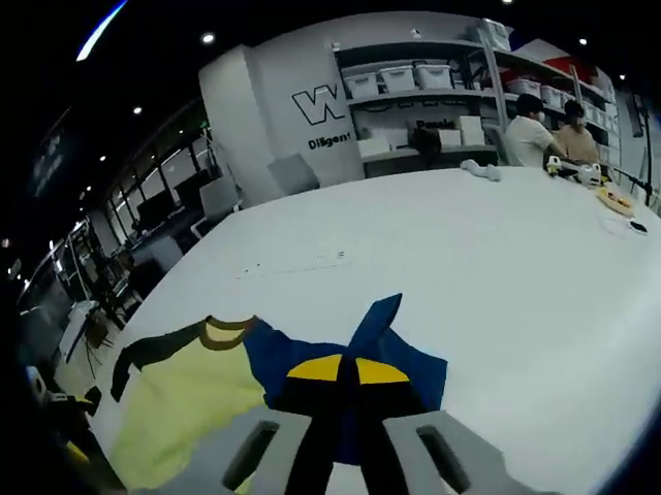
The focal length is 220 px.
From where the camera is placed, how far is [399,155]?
172.5 cm

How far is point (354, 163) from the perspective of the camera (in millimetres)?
2370

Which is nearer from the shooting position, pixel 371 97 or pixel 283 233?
pixel 283 233

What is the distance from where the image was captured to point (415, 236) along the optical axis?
0.428m

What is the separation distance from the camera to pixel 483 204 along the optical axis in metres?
0.478

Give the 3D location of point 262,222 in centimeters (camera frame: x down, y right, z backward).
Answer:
(-13.6, -29.7, -76.5)

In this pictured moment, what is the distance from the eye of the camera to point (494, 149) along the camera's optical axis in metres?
1.483

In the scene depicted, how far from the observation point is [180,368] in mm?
257

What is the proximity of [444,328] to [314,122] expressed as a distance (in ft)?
8.428

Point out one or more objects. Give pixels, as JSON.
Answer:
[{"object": "blue sleeve", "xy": [356, 345]}]

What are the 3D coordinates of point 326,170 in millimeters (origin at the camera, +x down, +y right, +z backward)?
(-1050, -189, -2443)

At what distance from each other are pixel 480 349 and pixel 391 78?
6.655ft

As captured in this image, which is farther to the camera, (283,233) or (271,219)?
(271,219)

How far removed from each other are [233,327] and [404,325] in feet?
0.893

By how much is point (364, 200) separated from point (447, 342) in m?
0.544

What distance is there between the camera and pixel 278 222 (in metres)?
0.718

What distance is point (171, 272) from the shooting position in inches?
24.93

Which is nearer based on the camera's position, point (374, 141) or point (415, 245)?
point (415, 245)
